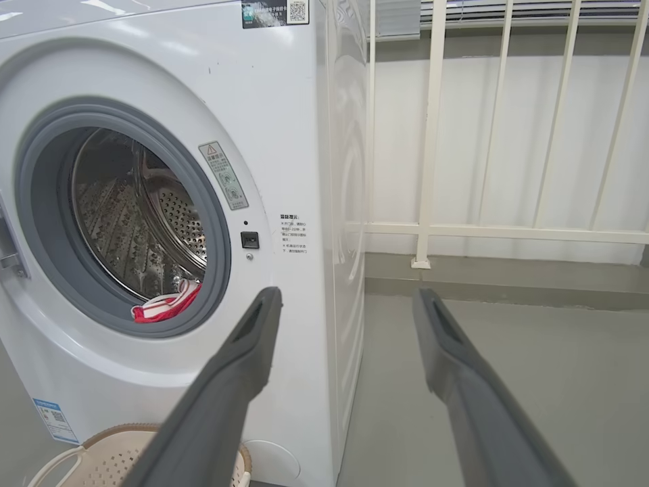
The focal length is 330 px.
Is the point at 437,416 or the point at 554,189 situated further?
the point at 554,189

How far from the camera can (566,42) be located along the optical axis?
3.333ft

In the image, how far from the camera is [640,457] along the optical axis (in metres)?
0.56

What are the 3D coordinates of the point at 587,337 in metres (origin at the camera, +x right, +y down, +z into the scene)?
(0.786, 0.281, 0.932)

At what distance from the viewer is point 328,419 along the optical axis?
1.526 ft

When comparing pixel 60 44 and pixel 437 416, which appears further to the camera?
pixel 437 416

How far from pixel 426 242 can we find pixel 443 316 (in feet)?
4.23

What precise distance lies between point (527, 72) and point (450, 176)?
0.42 metres

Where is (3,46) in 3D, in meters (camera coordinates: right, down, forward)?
(-0.375, -0.231, 0.393)

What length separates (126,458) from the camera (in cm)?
54.0

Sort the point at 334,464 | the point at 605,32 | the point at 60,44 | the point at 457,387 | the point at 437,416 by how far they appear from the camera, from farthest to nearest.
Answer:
the point at 605,32
the point at 437,416
the point at 334,464
the point at 60,44
the point at 457,387

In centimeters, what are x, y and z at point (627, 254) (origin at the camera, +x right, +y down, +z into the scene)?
(118.4, 4.0, 122.5)

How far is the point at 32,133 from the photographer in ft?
1.43

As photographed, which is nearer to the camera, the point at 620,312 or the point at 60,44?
the point at 60,44

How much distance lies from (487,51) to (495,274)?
2.585ft

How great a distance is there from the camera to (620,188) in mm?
1150

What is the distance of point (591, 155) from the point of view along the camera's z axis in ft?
3.72

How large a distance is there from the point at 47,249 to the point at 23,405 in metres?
0.57

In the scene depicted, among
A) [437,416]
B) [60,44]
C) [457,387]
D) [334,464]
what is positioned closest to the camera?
[457,387]

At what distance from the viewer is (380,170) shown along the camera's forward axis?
4.487 ft

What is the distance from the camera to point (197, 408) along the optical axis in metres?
0.07

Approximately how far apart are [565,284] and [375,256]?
0.71m

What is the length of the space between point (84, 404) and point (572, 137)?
1.56 m
